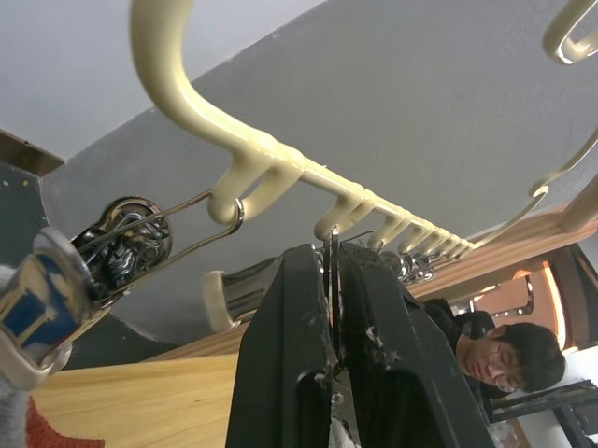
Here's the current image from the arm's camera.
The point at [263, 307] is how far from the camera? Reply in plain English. The distance from the camera to the point at [263, 307] is 72 millimetres.
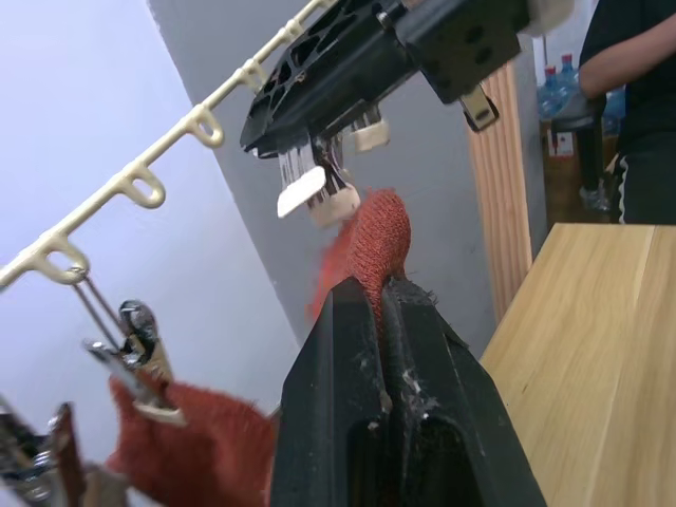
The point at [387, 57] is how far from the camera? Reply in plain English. The distance from the camera to the point at [387, 57] is 124 millimetres.
